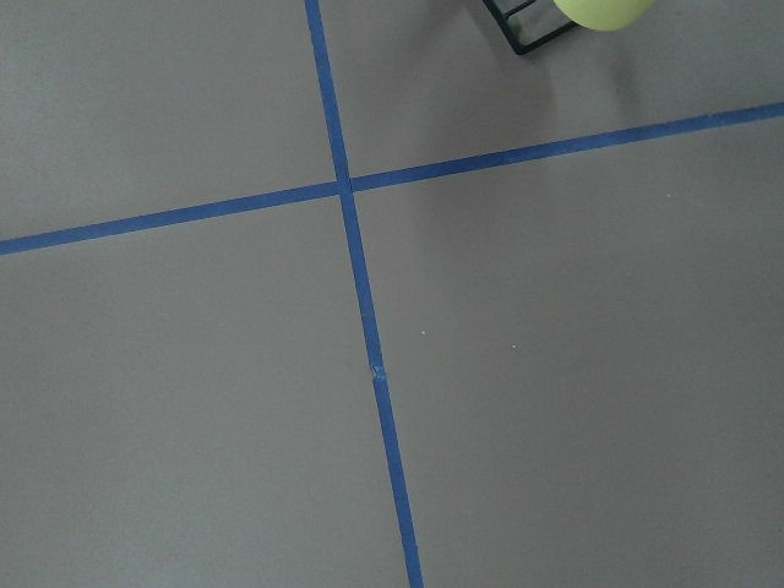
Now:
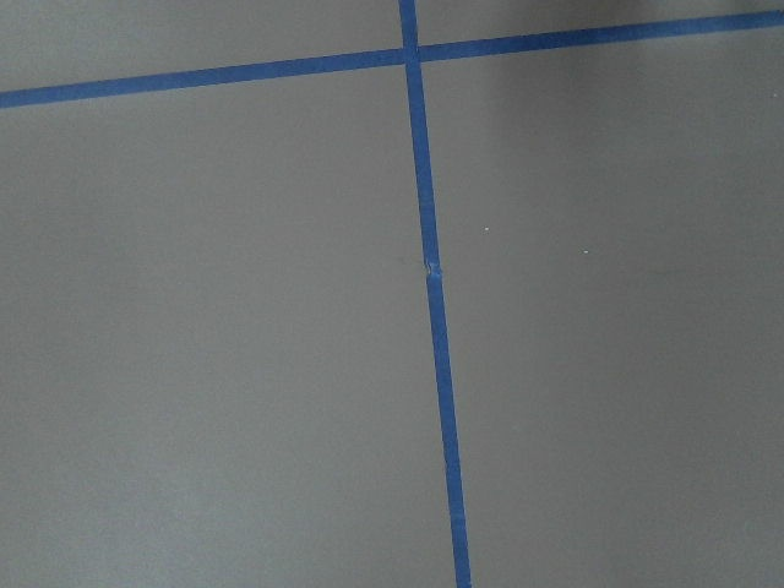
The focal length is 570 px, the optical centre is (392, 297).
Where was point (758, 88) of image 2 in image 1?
[653, 191]
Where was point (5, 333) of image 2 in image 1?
out of view
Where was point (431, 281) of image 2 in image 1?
[377, 382]
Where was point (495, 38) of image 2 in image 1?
[416, 167]
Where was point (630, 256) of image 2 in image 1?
[554, 347]
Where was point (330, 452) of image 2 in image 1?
[297, 547]
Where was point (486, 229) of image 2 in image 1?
[423, 333]
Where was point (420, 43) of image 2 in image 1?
[351, 176]
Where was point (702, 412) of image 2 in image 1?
[634, 484]
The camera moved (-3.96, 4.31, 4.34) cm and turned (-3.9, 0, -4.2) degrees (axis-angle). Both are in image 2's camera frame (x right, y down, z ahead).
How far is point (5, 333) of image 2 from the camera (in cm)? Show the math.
In image 1: out of view, so can't triangulate
Depth ≈ 37.2 cm
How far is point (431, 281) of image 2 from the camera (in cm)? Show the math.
In image 1: (377, 382)
Lens distortion: small
With the camera's turn undone = (377, 382) rotated by (3.9, 0, 4.2) degrees = (372, 341)
Shift in y = 341 − 281 = 60 px
Pixels from centre = 341 − 297 = 44 px
Depth = (focal length × move down − pixels from centre × move ahead) ÷ shift = (570 × 4.31 − 44 × 4.34) ÷ 60 = (2456.7 − 190.96) ÷ 60 = 2265.74 ÷ 60 = 37.8 cm
